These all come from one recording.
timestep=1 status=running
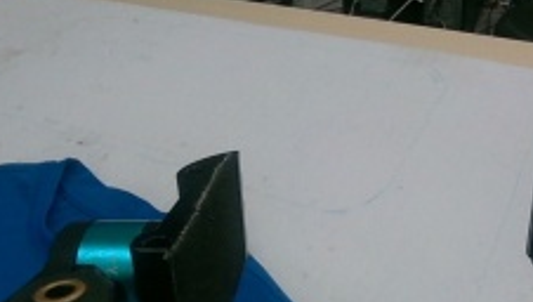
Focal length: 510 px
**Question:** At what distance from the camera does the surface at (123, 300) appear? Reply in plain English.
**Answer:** Maybe 8.0 cm.

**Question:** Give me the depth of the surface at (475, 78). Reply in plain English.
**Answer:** The camera is 38.2 cm from the surface at (475, 78).

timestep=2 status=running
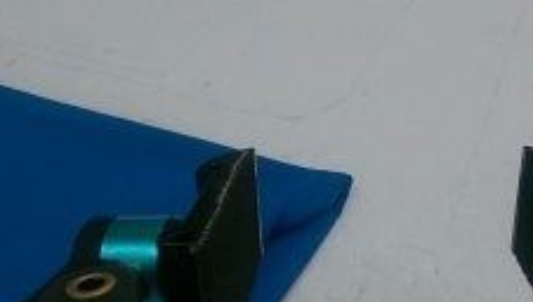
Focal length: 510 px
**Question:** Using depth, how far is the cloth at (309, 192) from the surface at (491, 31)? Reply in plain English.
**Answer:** About 17.4 cm apart.

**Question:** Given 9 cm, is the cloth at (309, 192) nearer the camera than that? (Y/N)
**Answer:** N

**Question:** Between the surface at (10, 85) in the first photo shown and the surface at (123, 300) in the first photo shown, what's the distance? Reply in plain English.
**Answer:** My estimate is 47.3 cm.

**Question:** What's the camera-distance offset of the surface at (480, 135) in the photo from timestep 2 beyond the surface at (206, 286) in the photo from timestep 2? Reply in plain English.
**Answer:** Roughly 15.6 cm farther from the camera.

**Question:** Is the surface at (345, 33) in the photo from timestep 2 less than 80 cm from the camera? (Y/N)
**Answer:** Y

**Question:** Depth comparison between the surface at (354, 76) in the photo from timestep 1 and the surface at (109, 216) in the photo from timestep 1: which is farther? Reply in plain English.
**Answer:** The surface at (354, 76) in the photo from timestep 1, it's more distant.

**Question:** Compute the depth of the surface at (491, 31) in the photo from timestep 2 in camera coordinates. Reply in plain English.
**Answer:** Its depth is about 30.1 cm.

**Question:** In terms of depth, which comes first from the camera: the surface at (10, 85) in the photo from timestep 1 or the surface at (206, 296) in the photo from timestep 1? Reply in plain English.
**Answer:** Going with the surface at (206, 296) in the photo from timestep 1.

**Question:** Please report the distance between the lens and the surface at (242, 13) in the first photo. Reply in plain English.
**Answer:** 55.0 cm, roughly.

